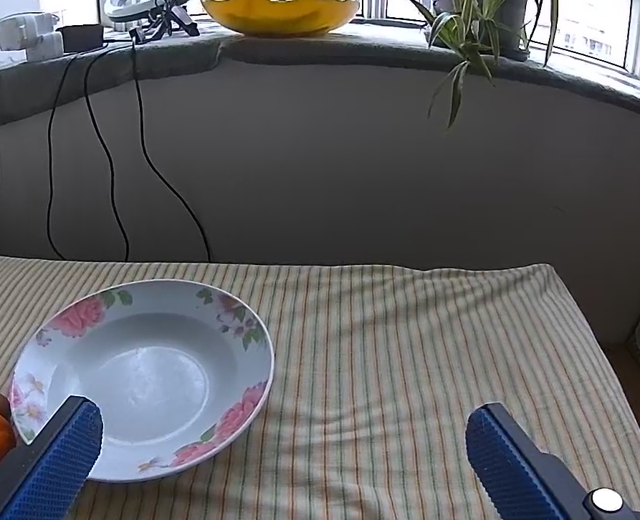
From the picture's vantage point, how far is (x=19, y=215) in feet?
1.806

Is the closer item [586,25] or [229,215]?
[229,215]

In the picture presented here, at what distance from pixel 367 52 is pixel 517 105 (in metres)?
0.198

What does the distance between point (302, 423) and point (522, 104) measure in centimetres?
45.8

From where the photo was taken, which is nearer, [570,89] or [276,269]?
[276,269]

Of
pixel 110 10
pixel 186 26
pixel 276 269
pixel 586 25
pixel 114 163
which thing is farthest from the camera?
pixel 586 25

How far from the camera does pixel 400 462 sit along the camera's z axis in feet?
0.805

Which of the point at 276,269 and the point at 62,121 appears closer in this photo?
the point at 276,269

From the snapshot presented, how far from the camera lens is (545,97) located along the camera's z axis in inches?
18.98

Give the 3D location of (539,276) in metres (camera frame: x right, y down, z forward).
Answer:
(0.219, 0.015, 0.401)

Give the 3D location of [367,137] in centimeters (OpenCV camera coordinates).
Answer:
(5.9, -14.9, 51.9)

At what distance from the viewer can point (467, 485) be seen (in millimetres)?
229

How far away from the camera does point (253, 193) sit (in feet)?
1.832

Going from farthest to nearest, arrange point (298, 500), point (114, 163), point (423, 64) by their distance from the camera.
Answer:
point (114, 163) → point (423, 64) → point (298, 500)

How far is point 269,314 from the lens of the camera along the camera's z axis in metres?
0.358

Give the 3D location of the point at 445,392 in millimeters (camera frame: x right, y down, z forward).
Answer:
(90, 92, 295)

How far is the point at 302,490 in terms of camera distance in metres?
0.226

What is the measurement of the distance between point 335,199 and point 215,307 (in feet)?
0.931

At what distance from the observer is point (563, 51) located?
1190mm

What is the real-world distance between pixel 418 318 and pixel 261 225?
11.52 inches

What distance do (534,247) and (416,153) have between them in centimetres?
23.5

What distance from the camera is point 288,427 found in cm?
26.4

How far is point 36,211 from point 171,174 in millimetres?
225
